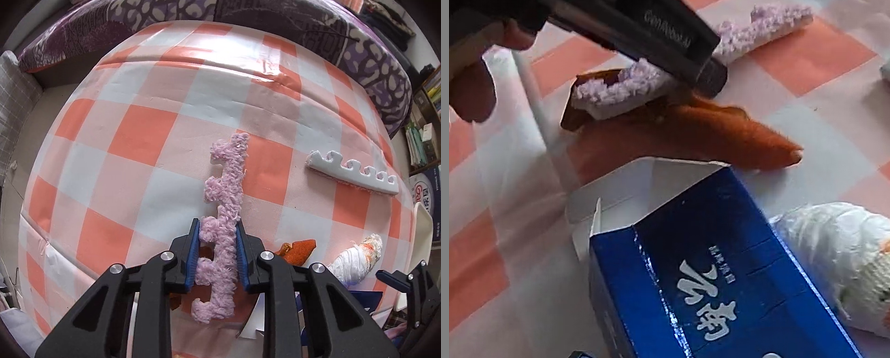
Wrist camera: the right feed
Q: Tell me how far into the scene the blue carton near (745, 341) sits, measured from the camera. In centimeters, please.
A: 11 cm.
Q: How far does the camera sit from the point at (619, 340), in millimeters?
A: 126 mm.
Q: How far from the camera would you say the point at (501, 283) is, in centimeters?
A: 19 cm.
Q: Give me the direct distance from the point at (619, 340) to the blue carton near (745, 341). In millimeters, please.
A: 43 mm.
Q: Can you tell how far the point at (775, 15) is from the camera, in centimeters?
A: 23 cm.
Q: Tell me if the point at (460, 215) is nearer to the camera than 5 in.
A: No.
